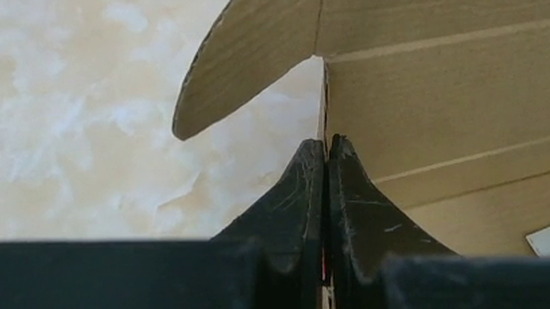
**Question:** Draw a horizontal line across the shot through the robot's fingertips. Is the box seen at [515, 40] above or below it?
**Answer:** above

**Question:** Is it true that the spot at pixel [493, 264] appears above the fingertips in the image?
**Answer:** no

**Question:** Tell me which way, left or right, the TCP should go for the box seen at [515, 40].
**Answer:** right

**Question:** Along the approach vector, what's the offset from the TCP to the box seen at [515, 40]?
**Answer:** 24 mm

